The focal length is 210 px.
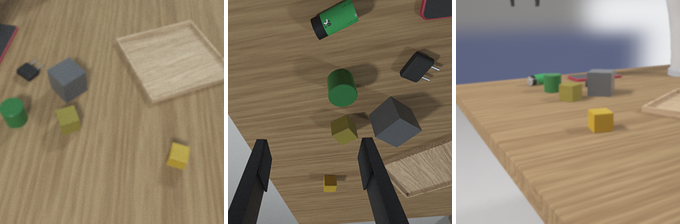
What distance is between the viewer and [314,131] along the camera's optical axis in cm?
39.0

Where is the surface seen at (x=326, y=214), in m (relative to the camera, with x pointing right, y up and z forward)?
(-0.044, -0.330, 0.669)

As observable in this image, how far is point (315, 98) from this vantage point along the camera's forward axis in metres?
0.34

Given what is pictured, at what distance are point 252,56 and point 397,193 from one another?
20.41 inches

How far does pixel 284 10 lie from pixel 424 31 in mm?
177

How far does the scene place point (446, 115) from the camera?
395 mm

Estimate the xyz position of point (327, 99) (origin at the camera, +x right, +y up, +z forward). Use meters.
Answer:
(-0.022, 0.020, 0.341)

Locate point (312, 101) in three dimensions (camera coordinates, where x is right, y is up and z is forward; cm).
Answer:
(-4.5, 1.8, 34.0)

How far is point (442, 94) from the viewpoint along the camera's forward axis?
0.36 meters

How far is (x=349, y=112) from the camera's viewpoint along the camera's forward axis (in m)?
0.36

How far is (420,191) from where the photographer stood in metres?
0.58

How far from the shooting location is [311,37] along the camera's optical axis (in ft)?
0.88

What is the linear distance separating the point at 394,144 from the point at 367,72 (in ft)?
0.42

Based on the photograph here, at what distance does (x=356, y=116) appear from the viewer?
1.231 ft

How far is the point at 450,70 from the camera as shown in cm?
32.7
